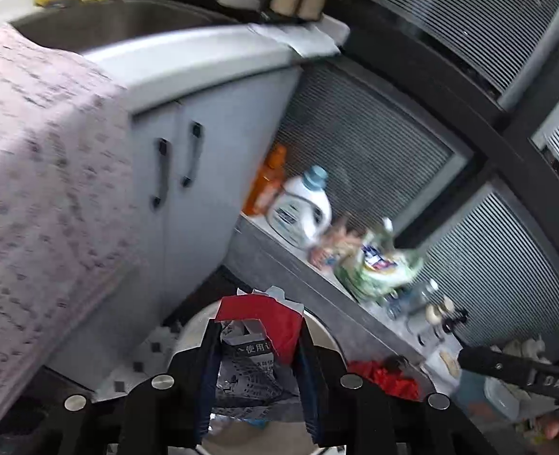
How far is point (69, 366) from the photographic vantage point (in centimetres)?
42.4

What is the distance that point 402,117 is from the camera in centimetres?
62.4

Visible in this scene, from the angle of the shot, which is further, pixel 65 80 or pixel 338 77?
pixel 338 77

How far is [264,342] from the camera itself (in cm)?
10.3

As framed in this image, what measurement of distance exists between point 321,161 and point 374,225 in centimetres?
23.0

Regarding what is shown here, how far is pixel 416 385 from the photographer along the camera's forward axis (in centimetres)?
88.8

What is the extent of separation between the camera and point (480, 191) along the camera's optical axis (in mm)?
607

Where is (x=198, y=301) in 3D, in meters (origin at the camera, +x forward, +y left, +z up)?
(0.983, 0.284, -0.259)

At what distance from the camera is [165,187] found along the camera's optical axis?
39.6 cm

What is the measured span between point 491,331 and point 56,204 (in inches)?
45.46

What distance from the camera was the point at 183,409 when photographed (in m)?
0.063

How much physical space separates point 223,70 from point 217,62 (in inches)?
0.83

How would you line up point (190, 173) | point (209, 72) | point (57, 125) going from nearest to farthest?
point (57, 125) → point (209, 72) → point (190, 173)

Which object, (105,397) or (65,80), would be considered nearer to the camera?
(65,80)

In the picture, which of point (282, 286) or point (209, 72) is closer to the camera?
point (209, 72)

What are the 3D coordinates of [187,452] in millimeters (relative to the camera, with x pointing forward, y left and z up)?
(708, 284, -718)

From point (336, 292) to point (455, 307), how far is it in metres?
0.387

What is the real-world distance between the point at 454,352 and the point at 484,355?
0.915m

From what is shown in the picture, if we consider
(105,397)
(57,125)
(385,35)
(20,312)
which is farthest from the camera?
(105,397)

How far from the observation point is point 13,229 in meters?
0.166

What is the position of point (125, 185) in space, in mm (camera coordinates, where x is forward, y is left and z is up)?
(285, 165, 49)

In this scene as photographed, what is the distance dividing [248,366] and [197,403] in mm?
40

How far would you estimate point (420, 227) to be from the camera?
0.746 meters
